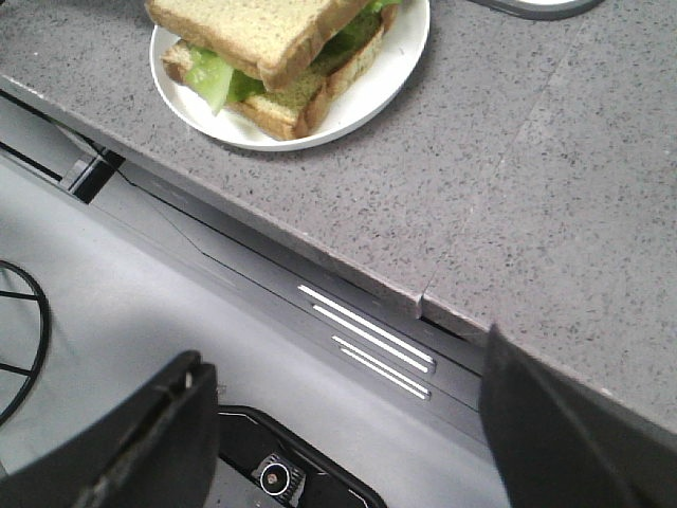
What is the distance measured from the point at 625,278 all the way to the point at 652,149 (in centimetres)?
8.0

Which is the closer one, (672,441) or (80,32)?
(672,441)

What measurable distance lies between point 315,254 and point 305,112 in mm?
84

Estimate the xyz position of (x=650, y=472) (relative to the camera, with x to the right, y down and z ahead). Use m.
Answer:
(0.039, 0.029, 0.066)

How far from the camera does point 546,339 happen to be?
260 mm

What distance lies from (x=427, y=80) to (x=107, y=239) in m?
1.188

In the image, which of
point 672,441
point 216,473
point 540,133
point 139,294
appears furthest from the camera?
point 139,294

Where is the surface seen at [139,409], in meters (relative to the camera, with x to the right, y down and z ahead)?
(-0.033, 0.028, 0.087)

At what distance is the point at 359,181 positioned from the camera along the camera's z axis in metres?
0.310

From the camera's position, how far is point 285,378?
113.5cm

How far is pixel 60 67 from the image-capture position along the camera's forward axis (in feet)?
1.257

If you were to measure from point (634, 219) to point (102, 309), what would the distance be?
1232 millimetres

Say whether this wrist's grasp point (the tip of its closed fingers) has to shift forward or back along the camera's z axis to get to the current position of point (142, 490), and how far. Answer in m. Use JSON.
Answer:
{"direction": "back", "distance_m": 0.038}

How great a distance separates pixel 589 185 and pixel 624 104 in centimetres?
5.9

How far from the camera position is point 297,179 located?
317 millimetres

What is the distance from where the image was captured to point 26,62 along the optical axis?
39.0cm

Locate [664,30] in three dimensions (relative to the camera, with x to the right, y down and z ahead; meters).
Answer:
(0.202, -0.130, 0.321)

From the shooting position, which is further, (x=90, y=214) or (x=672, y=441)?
(x=90, y=214)

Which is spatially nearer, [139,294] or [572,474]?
[572,474]

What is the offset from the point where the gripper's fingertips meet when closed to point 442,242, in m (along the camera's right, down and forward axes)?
(0.056, -0.031, 0.171)

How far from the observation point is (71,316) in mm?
1267

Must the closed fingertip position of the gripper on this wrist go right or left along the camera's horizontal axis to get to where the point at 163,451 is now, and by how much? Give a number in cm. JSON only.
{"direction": "left", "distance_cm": 3.2}

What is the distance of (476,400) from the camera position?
1.920 feet

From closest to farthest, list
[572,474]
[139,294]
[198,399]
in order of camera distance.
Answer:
1. [572,474]
2. [198,399]
3. [139,294]

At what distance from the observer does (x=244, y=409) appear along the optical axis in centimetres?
109.5

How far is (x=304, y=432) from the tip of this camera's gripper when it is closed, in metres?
1.038

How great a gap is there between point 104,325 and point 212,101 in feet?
3.621
